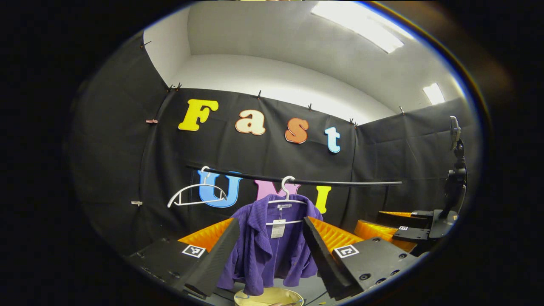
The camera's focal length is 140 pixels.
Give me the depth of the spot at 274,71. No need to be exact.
It's 157 cm away.

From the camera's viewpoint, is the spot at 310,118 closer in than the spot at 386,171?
No.

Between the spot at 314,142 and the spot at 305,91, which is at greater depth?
It would be the spot at 305,91.

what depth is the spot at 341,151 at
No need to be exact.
Close to 114 cm.

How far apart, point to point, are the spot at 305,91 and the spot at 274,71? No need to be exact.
Just about 56 cm.

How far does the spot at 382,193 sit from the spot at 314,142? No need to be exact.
They're about 76 cm apart.

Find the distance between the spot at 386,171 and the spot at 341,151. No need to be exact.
I get 49 cm.

